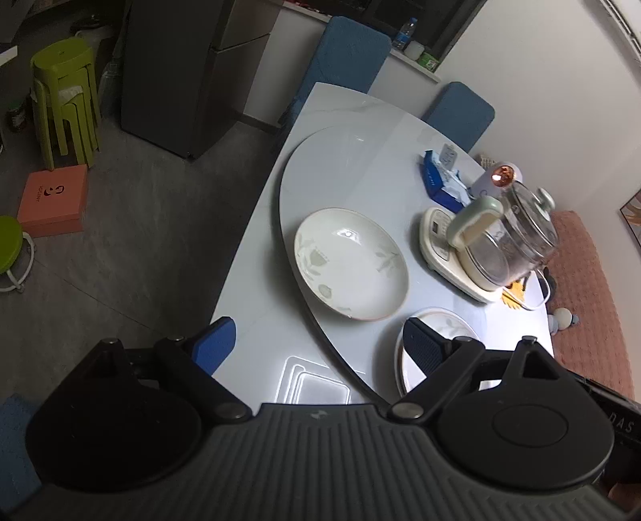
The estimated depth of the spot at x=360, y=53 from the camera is 125.7 centimeters.
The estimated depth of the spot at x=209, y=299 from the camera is 112.4 centimeters.
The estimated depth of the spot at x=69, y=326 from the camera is 80.6 centimeters.
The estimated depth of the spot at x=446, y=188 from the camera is 65.1 centimeters.
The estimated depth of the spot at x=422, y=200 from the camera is 66.2 centimeters.
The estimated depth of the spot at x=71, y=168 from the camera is 99.1 centimeters.
